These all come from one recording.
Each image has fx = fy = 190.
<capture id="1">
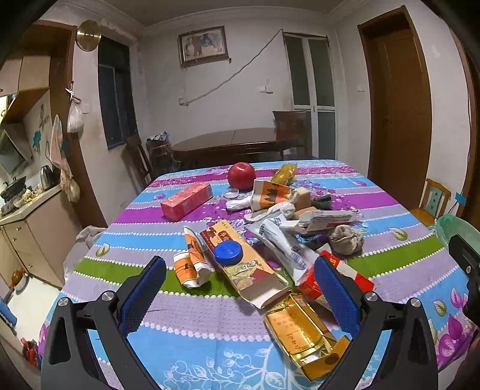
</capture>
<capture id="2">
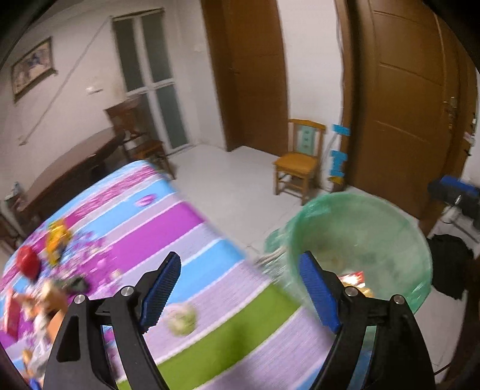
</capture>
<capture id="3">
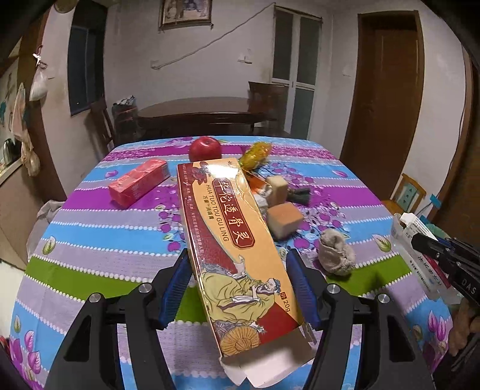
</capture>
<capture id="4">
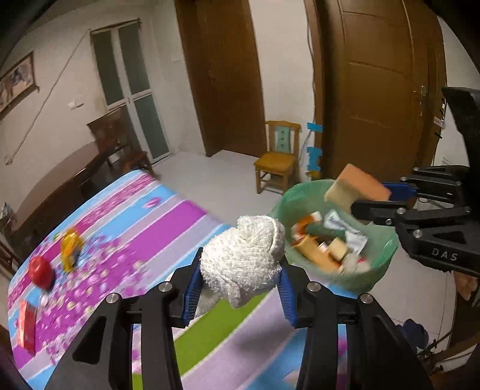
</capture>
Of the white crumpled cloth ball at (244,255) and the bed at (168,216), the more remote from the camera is the bed.
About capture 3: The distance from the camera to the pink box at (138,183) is thirty-one centimetres.
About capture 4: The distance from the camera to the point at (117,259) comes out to twenty-eight centimetres.
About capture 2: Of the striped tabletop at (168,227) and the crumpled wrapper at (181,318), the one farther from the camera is the striped tabletop.
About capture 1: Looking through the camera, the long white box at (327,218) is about twenty-five centimetres away.
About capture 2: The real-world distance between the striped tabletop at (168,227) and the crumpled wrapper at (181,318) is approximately fifteen centimetres.
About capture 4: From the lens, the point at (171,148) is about two hundred forty-one centimetres away.
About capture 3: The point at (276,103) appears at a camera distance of one hundred ninety-two centimetres.
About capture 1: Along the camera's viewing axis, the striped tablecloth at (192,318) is twenty centimetres out.
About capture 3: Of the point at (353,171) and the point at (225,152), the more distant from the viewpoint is the point at (353,171).
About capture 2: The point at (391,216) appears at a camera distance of twenty-four centimetres.
